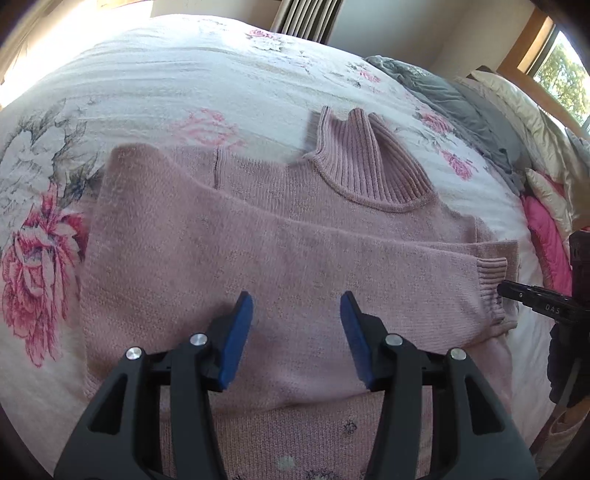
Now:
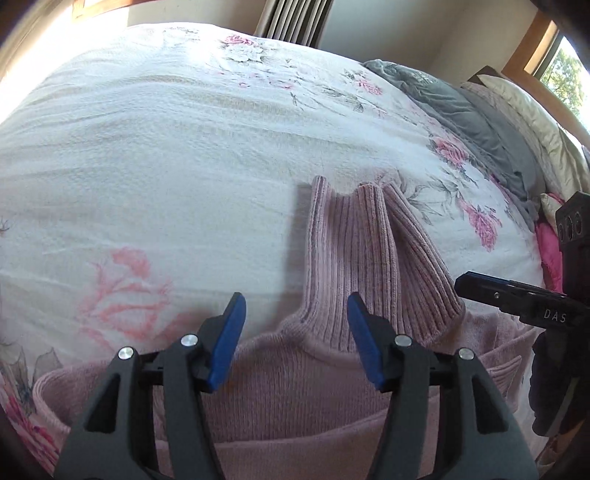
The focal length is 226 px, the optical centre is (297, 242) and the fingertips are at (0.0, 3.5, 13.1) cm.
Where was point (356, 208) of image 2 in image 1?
[350, 123]
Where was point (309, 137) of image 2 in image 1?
[319, 91]
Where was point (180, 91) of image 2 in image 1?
[229, 57]
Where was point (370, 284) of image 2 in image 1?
[360, 160]
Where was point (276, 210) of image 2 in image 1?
[298, 117]
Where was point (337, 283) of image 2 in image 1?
[338, 153]
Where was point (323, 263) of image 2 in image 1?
[329, 142]
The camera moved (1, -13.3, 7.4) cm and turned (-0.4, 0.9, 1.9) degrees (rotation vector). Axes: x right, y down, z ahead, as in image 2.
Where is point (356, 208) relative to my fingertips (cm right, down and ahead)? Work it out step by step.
In image 1: (350, 123)
Lens distortion: too large to triangulate
Depth by eye ≈ 19.1 cm
Right of the camera ≈ 5.1 cm
Down from the camera ≈ -3.0 cm
Offset = (right, down, depth) − fingertips = (5.1, -3.0, 19.1) − (0.0, 3.5, 13.1) = (5.1, -6.5, 6.0) cm
If I closed now, would that point be between the fingertips? no
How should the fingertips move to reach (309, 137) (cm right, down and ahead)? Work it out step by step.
In image 1: (319, 91)
Lens distortion: too large to triangulate
Depth by eye ≈ 23.6 cm
Right of the camera ≈ 1.4 cm
Down from the camera ≈ -11.8 cm
Offset = (right, down, depth) − fingertips = (1.4, -11.8, 23.6) − (0.0, 3.5, 13.1) = (1.4, -15.3, 10.5) cm
If I closed now, would that point be between the fingertips? no
